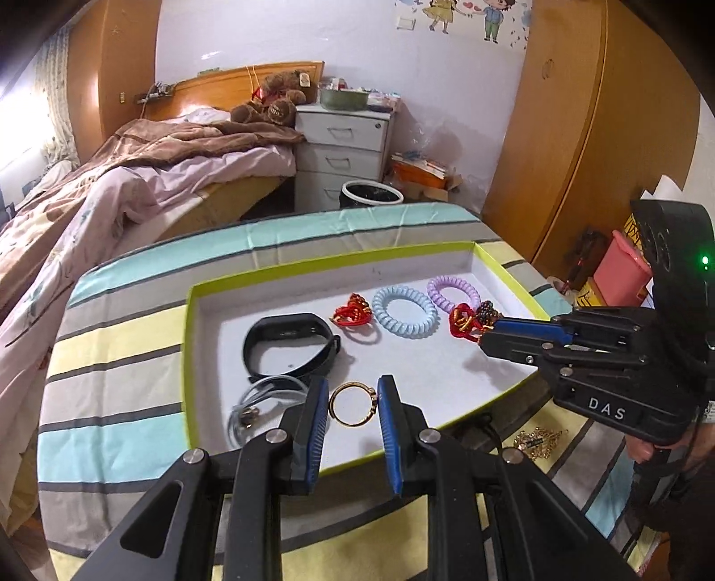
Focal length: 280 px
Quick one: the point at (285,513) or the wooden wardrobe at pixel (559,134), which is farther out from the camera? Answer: The wooden wardrobe at pixel (559,134) is further.
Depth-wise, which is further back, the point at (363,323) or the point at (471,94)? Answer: It's the point at (471,94).
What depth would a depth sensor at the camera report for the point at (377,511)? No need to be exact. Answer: 13 cm, roughly.
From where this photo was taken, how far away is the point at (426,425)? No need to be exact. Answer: Depth: 9 cm.
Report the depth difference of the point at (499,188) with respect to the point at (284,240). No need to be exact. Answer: 91 cm behind.
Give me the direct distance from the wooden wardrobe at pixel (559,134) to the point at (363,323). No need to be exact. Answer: Approximately 101 cm.
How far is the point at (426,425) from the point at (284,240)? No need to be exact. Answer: My estimate is 25 cm.
